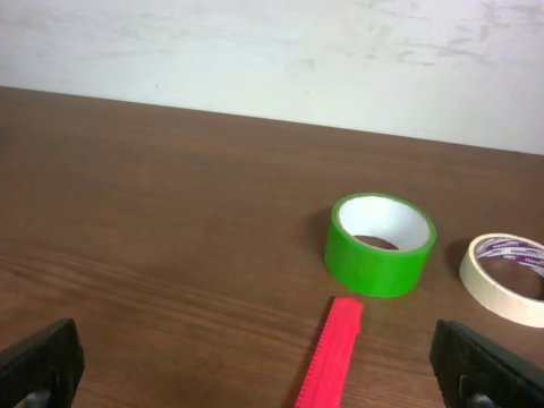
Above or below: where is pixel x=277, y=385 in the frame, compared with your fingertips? below
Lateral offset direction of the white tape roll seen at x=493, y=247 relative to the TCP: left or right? right
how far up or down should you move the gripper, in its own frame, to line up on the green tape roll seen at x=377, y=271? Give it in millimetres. down: 105
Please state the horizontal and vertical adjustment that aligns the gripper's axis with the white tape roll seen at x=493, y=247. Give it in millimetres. right: 228, down: 117
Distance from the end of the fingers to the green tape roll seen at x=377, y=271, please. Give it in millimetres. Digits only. 229
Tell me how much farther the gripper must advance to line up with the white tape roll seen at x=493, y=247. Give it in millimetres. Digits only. 237
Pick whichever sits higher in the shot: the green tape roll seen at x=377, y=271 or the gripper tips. the green tape roll seen at x=377, y=271
